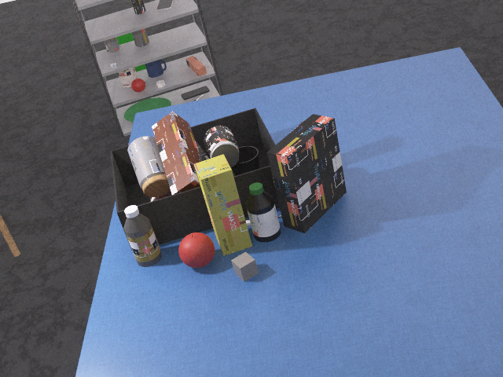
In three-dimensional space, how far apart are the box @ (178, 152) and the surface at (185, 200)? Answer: around 0.4 ft
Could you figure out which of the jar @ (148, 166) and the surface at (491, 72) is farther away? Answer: the surface at (491, 72)
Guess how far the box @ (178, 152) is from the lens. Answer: around 5.5 ft
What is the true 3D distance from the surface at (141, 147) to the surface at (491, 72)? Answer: around 7.0 ft
